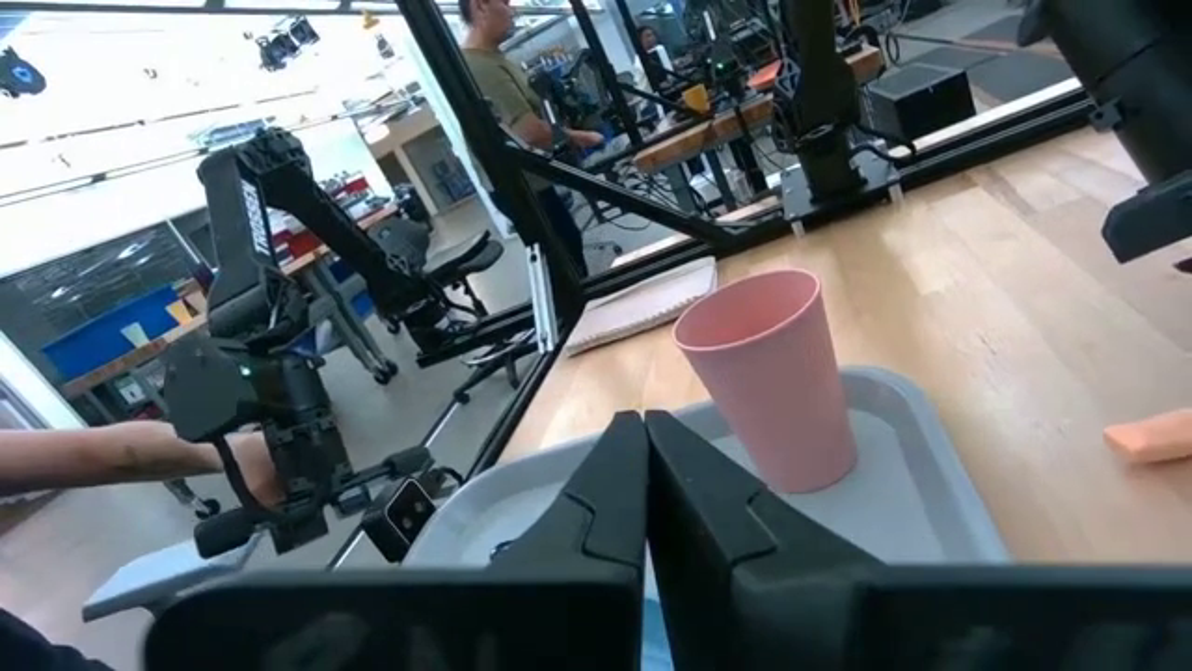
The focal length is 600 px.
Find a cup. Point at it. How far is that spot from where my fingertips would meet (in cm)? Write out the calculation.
Where the fingertips would meet: at (652, 435), depth ≈ 10.9 cm
Cup: at (801, 427), depth ≈ 31.4 cm
Forward = object depth - fingertip depth = 31.4 - 10.9 = 20.5 cm
Right of the fingertips ≈ 9.8 cm
Down from the fingertips ≈ 3.1 cm
Straight-line distance = sqrt(forward^2 + right^2 + down^2) = sqrt(20.5^2 + 9.8^2 + 3.1^2) = 22.9 cm
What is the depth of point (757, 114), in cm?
196.9
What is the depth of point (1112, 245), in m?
0.24
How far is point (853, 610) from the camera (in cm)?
3.7
